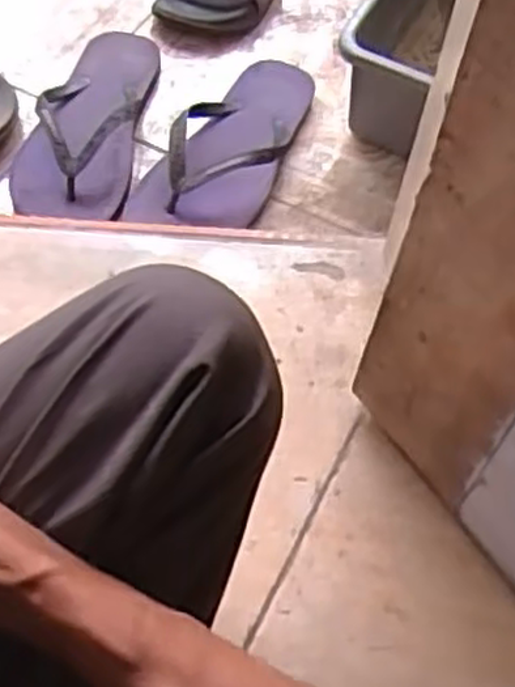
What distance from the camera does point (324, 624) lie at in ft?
1.864

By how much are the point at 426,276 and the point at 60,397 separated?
20.9 cm

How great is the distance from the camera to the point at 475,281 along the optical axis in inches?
18.04

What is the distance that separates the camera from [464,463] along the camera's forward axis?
0.550 metres

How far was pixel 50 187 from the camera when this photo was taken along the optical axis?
802 millimetres

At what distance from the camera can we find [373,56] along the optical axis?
0.759 metres

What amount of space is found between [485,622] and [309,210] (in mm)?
401

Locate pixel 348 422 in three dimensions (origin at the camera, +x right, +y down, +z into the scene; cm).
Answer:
(6.3, 5.3, 63.8)

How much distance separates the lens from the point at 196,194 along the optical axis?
2.564ft

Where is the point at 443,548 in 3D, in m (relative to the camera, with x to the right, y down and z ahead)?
(0.118, 0.128, 0.592)

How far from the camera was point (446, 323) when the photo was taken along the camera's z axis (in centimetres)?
49.9

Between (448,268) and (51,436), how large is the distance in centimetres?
21.9

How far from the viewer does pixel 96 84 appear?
2.850ft

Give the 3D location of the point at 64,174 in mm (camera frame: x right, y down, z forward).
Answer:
(-174, -153, 792)

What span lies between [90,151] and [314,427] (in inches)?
13.33

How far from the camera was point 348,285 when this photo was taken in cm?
69.9

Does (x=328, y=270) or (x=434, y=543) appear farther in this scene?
(x=328, y=270)

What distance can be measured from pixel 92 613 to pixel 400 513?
280 mm

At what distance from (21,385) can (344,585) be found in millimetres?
267
